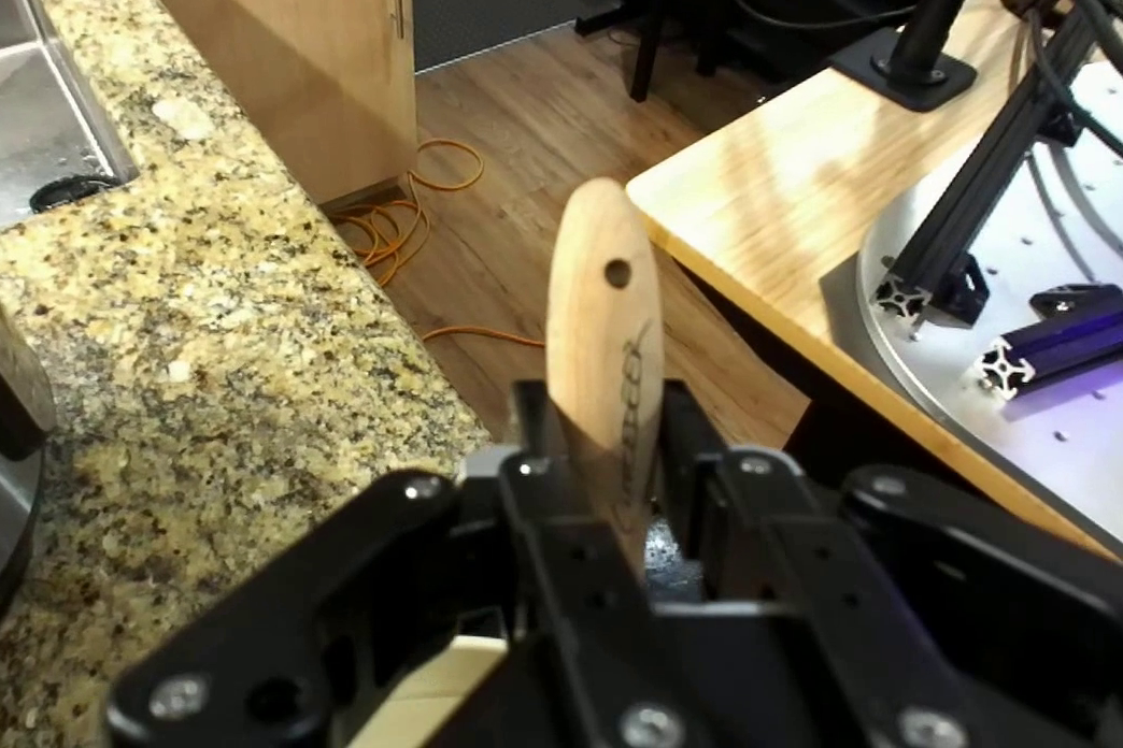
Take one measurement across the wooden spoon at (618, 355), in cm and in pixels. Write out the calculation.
Real size ≈ 2.2 cm
Endpoints: (545, 355), (664, 355)
Size in pixels = 664 − 545 = 119 px
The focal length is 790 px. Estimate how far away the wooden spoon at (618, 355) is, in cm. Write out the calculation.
Depth = focal length × real size ÷ size in pixels = 790 × 2.2 ÷ 119 = 14.6 cm
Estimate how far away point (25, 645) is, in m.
0.360
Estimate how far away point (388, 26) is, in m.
1.455
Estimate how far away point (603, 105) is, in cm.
208.3
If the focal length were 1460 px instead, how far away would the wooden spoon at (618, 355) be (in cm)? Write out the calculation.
Depth = focal length × real size ÷ size in pixels = 1460 × 2.2 ÷ 119 = 27.0 cm
